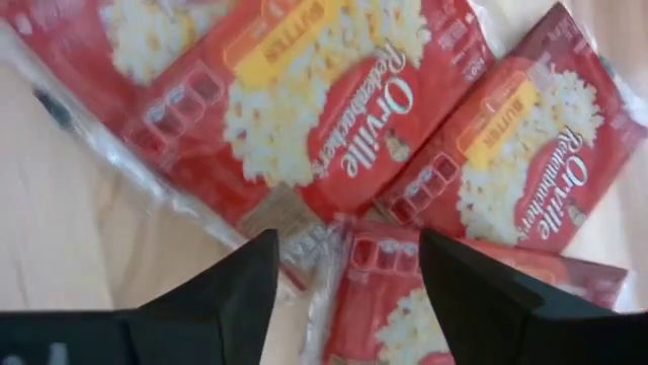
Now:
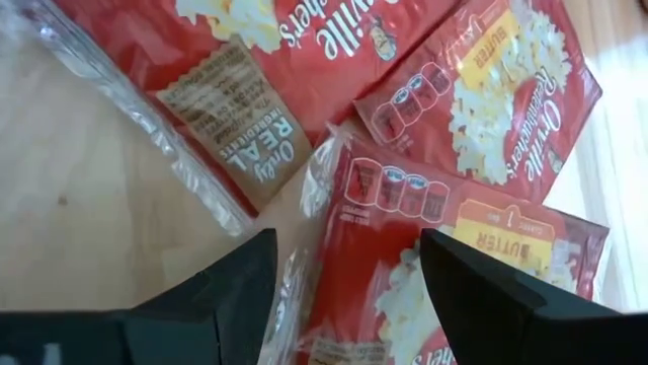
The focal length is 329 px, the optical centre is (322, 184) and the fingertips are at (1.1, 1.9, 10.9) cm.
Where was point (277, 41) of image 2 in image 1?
[311, 175]
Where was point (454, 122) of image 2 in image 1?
[461, 201]
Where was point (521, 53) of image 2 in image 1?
[541, 118]
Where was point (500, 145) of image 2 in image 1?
[510, 213]
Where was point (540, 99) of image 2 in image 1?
[561, 159]
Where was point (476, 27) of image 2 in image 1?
[488, 109]
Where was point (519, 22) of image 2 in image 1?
[539, 89]
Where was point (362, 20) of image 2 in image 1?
[378, 136]
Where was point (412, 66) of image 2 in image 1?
[423, 160]
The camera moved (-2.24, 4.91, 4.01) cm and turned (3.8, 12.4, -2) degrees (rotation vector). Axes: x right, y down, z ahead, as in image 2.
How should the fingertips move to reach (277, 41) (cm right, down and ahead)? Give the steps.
In image 1: (311, 175)
Lens distortion: small
Without the rotation = (311, 175) rotated by (-3.8, -12.4, 2) degrees = (238, 195)
Shift in y = 195 - 41 = 154 px
Pixels from centre = 195 - 184 = 11 px
Depth = (focal length * move down - pixels from centre * move ahead) / shift = (329 * 4.91 - 11 * 4.01) / 154 = (1615.39 - 44.11) / 154 = 1571.28 / 154 = 10.2 cm
Right of the camera = (x - centre x) * depth / focal length = (277 - 322) * 10.2 / 329 = -1.4 cm
Down from the camera = (y - centre y) * depth / focal length = (41 - 184) * 10.2 / 329 = -4.4 cm
From the fingertips = (right, down, depth) - fingertips = (-1.4, -4.4, 10.2) - (1.1, 1.9, 10.9) = (-2.5, -6.3, -0.7) cm
Would the fingertips close on that exact spot? no
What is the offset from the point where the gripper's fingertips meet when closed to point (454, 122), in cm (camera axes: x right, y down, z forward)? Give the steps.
In image 1: (461, 201)
Lens distortion: small
Without the rotation = (461, 201) rotated by (-3.8, -12.4, 2) degrees = (383, 225)
Shift in y = 225 - 122 = 103 px
Pixels from centre = 225 - 184 = 41 px
Depth = (focal length * move down - pixels from centre * move ahead) / shift = (329 * 4.91 - 41 * 4.01) / 103 = (1615.39 - 164.41) / 103 = 1450.98 / 103 = 14.1 cm
Right of the camera = (x - centre x) * depth / focal length = (454 - 322) * 14.1 / 329 = 5.7 cm
Down from the camera = (y - centre y) * depth / focal length = (122 - 184) * 14.1 / 329 = -2.7 cm
From the fingertips = (right, down, depth) - fingertips = (5.7, -2.7, 14.1) - (1.1, 1.9, 10.9) = (4.6, -4.6, 3.2) cm
Would the fingertips close on that exact spot? no
